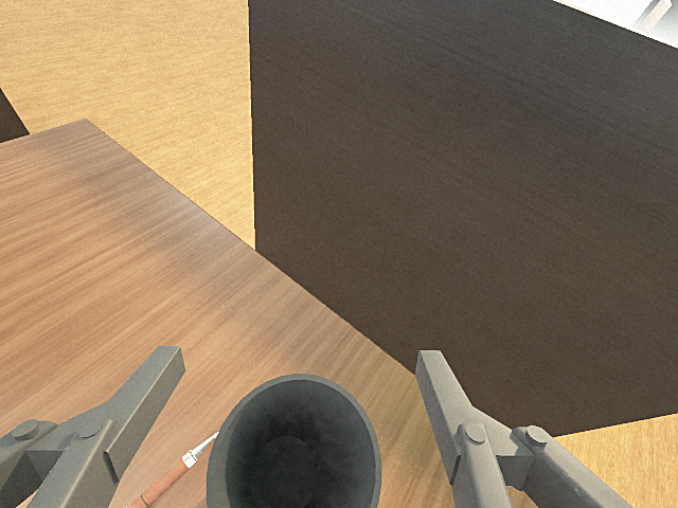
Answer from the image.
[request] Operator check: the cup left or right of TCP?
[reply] left
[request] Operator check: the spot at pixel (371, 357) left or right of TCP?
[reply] right
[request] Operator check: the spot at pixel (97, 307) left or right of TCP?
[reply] left
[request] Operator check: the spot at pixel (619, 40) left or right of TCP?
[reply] right
